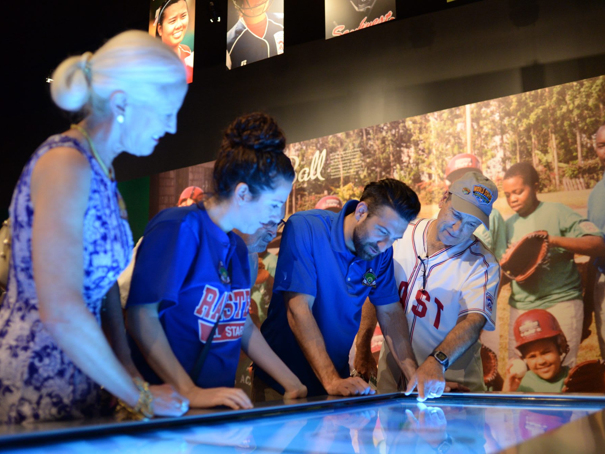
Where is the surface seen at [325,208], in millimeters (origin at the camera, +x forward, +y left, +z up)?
(4127, -174, 140)

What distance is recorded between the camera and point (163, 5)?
506 centimetres

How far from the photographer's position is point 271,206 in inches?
56.3

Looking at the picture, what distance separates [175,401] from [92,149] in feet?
1.67

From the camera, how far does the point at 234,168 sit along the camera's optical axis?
1419 millimetres

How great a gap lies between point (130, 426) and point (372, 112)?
3545 millimetres

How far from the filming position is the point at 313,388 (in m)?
2.07

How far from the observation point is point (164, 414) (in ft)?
3.33

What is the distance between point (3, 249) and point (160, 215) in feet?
1.29

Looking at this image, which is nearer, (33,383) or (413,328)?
(33,383)

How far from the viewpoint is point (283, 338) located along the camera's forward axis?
2104 mm

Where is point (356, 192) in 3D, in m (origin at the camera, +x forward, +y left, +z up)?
(4.04, -0.39, 0.25)

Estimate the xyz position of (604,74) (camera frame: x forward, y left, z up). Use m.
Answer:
(3.18, -1.72, 0.87)

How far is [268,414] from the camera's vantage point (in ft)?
3.93

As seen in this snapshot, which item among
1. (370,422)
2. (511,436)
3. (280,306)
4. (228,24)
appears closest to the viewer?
(511,436)

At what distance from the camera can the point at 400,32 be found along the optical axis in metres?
4.02

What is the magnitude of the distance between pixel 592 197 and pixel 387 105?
1.58 meters

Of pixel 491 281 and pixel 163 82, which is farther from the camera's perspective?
pixel 491 281

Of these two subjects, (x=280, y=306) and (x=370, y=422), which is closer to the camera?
(x=370, y=422)

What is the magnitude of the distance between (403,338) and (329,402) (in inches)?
33.9

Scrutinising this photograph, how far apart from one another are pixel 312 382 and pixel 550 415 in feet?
3.25

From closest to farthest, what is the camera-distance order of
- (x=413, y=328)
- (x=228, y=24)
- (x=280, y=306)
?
(x=280, y=306), (x=413, y=328), (x=228, y=24)

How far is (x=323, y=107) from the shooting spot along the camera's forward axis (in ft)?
14.5
